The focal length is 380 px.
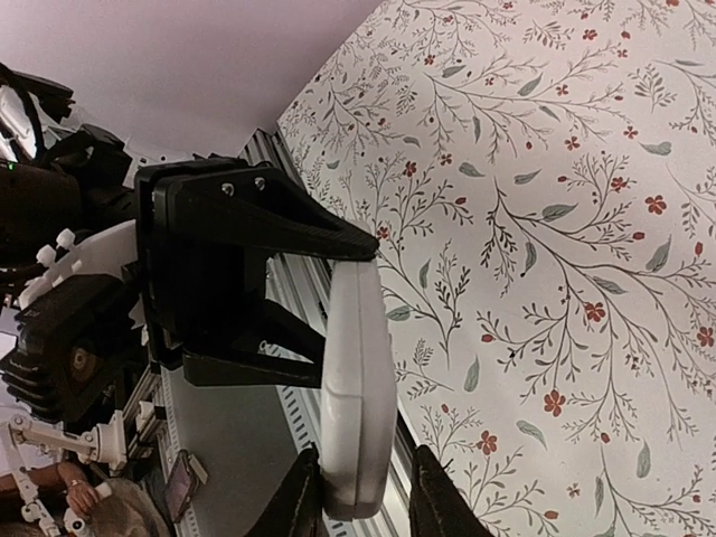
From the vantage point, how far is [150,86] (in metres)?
0.58

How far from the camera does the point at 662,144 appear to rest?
0.23m

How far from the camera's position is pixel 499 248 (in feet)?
1.02

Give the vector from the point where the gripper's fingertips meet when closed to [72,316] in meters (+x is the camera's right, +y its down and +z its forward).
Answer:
(-0.089, -0.037, 0.000)

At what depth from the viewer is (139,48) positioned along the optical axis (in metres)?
0.52

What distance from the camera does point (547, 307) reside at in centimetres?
27.0

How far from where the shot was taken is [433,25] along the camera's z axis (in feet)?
1.48

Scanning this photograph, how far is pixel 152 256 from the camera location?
150 millimetres

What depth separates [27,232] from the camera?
13.7 centimetres

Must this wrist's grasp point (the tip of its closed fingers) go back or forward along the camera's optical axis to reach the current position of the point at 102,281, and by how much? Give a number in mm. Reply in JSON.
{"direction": "forward", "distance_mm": 21}

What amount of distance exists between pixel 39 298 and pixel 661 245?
0.35 m

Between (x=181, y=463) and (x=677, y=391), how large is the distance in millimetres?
706

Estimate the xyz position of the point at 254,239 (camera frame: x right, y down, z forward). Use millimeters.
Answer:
(-39, -10, 138)

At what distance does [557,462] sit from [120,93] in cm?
82.1

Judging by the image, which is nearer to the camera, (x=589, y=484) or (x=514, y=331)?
(x=589, y=484)

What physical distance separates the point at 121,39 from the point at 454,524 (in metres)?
0.75

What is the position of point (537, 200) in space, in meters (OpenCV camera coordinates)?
(0.151, -0.056, 0.297)

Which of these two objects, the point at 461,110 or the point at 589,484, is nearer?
the point at 589,484

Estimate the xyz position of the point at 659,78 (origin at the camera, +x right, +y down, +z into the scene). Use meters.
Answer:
(0.262, -0.164, 0.234)

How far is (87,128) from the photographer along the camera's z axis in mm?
216

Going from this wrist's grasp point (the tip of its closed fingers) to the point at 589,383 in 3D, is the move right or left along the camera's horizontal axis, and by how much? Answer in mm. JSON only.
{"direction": "right", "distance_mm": 163}

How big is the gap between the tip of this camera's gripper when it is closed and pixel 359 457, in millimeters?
19

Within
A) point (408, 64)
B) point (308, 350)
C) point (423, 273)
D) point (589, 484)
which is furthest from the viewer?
point (408, 64)

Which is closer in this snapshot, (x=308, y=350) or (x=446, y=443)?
(x=308, y=350)

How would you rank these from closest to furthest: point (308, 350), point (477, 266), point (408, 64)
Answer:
point (308, 350)
point (477, 266)
point (408, 64)

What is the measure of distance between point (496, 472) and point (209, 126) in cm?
73.5

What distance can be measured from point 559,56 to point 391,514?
0.41m
